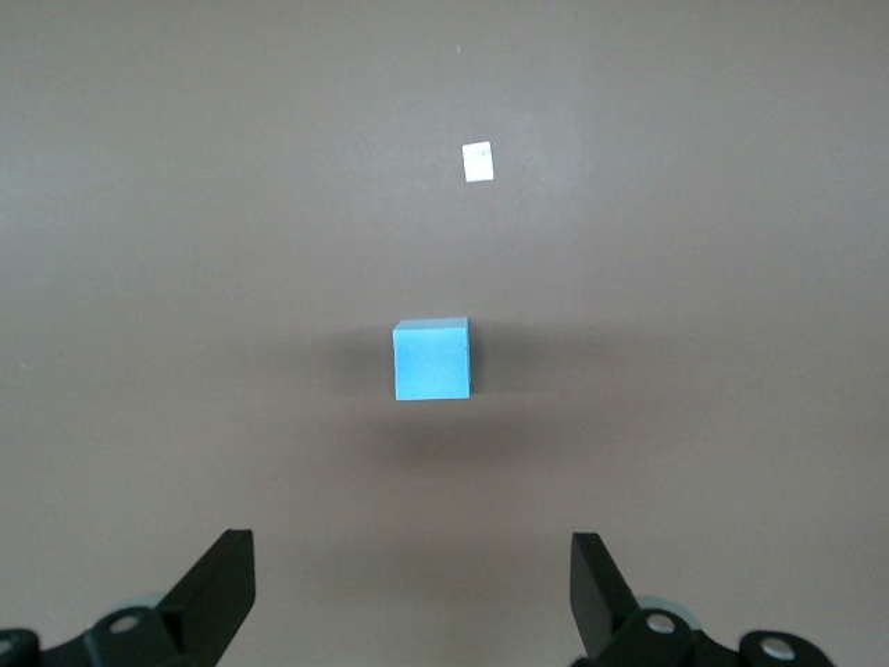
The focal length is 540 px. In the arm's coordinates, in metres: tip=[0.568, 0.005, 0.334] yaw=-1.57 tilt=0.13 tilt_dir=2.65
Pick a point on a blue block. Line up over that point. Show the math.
Blue block: pixel (431, 346)
Going straight down, the gripper lands at: (456, 348)
Gap right in the picture ≈ -0.020 m
Gap up in the picture ≈ 0.001 m
Picture right, in the arm's axes = (cos(yaw), sin(yaw)) = (cos(-1.57), sin(-1.57)) = (0.001, -1.000)
Picture up, in the arm's axes = (-sin(yaw), cos(yaw)) = (1.000, 0.001)
Move = gap right · picture right + gap up · picture up = -0.020 · (0.001, -1.000) + 0.001 · (1.000, 0.001) = (0.001, 0.020) m
Target = tip + move = (0.568, 0.005) + (0.001, 0.020) = (0.569, 0.025) m
Distance to move = √(0.001² + 0.020²) = 0.02002 m
Lined up already (within 0.02 m)? 0.02002 ≥ 0.02, so no
